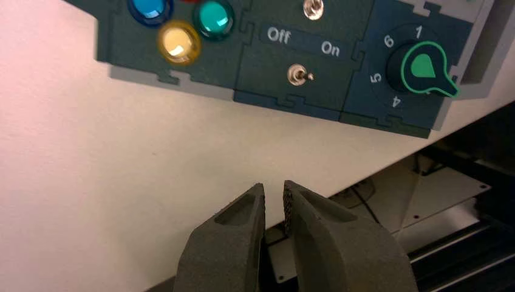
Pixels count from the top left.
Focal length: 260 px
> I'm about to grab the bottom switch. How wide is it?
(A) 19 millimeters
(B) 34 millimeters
(A)
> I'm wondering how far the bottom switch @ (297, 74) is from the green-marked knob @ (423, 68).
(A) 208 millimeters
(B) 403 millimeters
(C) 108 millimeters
(C)
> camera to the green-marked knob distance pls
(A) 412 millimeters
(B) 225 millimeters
(B)
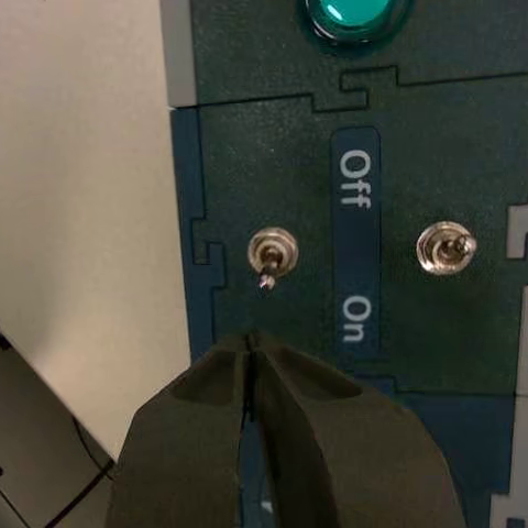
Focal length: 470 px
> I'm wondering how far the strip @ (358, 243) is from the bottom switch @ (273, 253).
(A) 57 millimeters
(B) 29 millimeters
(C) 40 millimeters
(B)
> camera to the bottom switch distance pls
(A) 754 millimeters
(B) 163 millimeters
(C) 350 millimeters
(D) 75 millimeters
(B)
